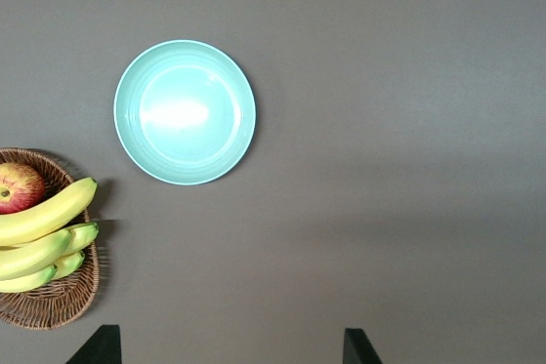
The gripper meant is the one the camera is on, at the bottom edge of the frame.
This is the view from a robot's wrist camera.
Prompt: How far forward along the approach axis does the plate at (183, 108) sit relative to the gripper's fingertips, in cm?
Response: Around 39.6 centimetres

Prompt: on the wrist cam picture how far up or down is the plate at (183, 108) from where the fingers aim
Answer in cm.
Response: 16.8 centimetres up

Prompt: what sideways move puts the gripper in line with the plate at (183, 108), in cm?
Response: 9.7 centimetres to the left

